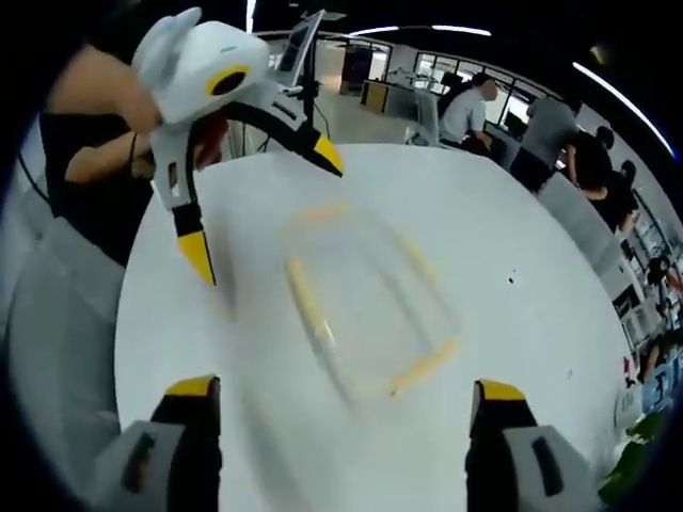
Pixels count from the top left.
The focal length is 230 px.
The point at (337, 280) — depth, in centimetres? Somewhere near 26.2 cm.
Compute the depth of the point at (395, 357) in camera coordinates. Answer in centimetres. 21.3 cm.
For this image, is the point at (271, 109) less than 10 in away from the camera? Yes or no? yes
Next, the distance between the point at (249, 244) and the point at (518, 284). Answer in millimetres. 429 mm
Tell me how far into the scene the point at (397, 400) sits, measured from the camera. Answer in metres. Maybe 0.186 m.
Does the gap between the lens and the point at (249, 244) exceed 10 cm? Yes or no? yes
